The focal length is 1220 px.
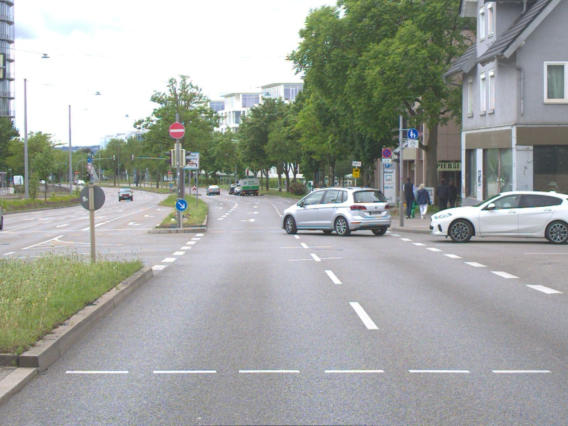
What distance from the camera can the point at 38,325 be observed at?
11.0m

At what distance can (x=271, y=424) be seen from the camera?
7910mm

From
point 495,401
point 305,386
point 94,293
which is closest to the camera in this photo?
point 495,401

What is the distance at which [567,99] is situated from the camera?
143 ft

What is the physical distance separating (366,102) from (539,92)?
58.1 ft

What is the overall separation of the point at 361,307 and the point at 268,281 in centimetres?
396

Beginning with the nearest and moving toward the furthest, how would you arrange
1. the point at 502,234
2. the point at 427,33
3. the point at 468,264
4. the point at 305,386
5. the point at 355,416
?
the point at 355,416
the point at 305,386
the point at 468,264
the point at 502,234
the point at 427,33

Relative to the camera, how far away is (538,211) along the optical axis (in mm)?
33870

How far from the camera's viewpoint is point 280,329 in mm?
13101

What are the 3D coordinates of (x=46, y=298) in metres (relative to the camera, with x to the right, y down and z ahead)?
(-2.58, 0.92, 13.18)

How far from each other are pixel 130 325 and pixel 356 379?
4314 millimetres

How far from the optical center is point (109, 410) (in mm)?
8305

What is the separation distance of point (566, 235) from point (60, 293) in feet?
73.4

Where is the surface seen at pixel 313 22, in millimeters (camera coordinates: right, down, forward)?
(1557, -9877, 63628)

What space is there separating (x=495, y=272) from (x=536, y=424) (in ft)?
47.4

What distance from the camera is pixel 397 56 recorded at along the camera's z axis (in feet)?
193

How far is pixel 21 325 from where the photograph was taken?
425 inches

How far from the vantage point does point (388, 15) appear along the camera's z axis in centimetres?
6033

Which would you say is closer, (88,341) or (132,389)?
(132,389)

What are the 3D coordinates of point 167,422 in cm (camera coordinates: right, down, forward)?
(-77, 137, 800)

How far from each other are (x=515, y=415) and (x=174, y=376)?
2.92 metres

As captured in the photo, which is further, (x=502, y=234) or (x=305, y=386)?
(x=502, y=234)

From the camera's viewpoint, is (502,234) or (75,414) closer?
(75,414)
